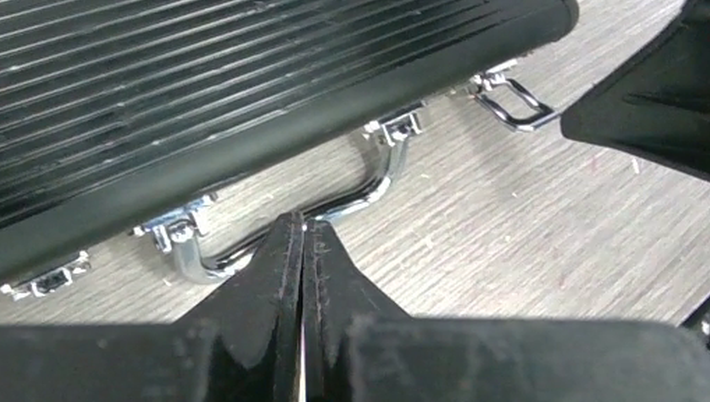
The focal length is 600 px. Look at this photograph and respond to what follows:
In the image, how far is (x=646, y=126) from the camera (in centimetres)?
25.1

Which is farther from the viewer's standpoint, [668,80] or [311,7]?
[668,80]

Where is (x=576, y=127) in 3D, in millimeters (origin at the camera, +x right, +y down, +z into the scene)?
(98, -33, 273)

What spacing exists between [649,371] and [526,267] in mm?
305

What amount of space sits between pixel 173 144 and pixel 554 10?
17.9cm

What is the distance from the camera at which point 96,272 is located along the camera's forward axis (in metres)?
0.228

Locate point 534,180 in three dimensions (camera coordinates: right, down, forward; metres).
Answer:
(0.098, -0.012, 0.338)

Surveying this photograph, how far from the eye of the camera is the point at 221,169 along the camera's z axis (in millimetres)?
191

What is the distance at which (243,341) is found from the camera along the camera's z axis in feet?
0.237

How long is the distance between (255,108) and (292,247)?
9.3cm

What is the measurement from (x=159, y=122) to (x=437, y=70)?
10.9cm

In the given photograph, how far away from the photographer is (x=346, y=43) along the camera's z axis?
0.215 metres

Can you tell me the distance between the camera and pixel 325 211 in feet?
0.878

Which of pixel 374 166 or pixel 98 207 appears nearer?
pixel 98 207

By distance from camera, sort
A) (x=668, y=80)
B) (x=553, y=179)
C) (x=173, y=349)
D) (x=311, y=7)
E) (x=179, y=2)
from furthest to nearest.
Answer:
(x=553, y=179) > (x=668, y=80) > (x=311, y=7) > (x=179, y=2) > (x=173, y=349)

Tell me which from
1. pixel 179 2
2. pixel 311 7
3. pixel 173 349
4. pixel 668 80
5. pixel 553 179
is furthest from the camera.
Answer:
pixel 553 179

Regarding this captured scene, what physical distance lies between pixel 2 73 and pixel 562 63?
29.8cm

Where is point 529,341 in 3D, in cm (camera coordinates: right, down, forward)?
(1.0, 0.8, 3.5)

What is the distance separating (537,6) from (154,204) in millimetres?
183

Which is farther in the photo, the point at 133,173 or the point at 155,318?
the point at 155,318

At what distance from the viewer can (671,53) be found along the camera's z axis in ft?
0.752

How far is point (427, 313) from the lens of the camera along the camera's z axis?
11.77 inches

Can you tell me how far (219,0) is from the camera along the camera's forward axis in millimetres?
194
